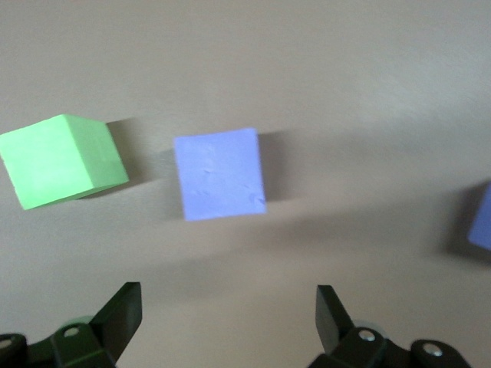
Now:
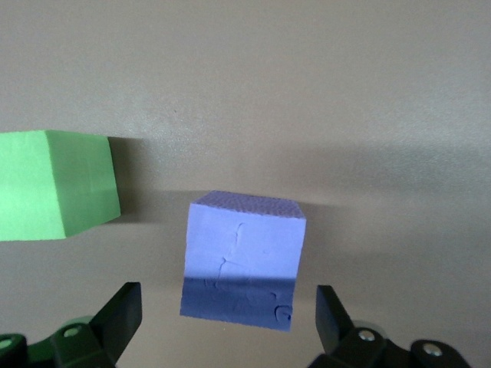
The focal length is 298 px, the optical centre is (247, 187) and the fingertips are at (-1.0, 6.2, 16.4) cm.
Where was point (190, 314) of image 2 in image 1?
[193, 218]
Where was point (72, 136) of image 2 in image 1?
[82, 119]
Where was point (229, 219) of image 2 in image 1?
[202, 142]
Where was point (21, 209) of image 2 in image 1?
[57, 175]
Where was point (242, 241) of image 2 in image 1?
[215, 154]
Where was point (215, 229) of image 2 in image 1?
[194, 151]
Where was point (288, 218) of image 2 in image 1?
[243, 130]
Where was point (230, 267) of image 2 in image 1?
[212, 176]
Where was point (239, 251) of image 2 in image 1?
[215, 163]
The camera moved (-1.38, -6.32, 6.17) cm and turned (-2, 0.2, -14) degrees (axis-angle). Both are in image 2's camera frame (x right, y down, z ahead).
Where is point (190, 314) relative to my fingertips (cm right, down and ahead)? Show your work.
Same point in image 1: (193, 218)
Lens distortion: small
Corrected for the turn = (193, 218) rotated by (2, -0.2, 14) degrees = (187, 194)
Shift in y = 194 − 314 = -120 px
Pixels from centre = 194 − 187 = 7 px
Depth = (focal length × move down − pixels from centre × move ahead) ÷ shift = (298 × (-6.32) − 7 × 6.17) ÷ (-120) = (-1883.36 − 43.19) ÷ (-120) = -1926.55 ÷ (-120) = 16.1 cm
Right of the camera = (x − centre x) × depth ÷ focal length = (190 − 247) × 16.1 ÷ 298 = -3.1 cm
Down from the camera = (y − centre y) × depth ÷ focal length = (314 − 187) × 16.1 ÷ 298 = 6.9 cm
From the fingertips = (right, down, depth) − fingertips = (-3.1, 6.9, 16.1) − (-1.0, 6.2, 16.4) = (-2.1, 0.7, -0.3) cm
Between the fingers? maybe
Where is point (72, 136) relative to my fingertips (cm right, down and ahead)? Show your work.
Same point in image 1: (82, 119)
Lens distortion: small
Corrected for the turn = (82, 119) rotated by (2, -0.2, 14) degrees = (102, 69)
Shift in y = 69 − 136 = -67 px
Pixels from centre = 69 − 187 = -118 px
Depth = (focal length × move down − pixels from centre × move ahead) ÷ shift = (298 × (-6.32) − (-118) × 6.17) ÷ (-67) = (-1883.36 − (-728.06)) ÷ (-67) = -1155.3 ÷ (-67) = 17.2 cm
Right of the camera = (x − centre x) × depth ÷ focal length = (72 − 247) × 17.2 ÷ 298 = -10.1 cm
Down from the camera = (y − centre y) × depth ÷ focal length = (136 − 187) × 17.2 ÷ 298 = -2.9 cm
From the fingertips = (right, down, depth) − fingertips = (-10.1, -2.9, 17.2) − (-1.0, 6.2, 16.4) = (-9.1, -9.1, 0.8) cm
Between the fingers? no
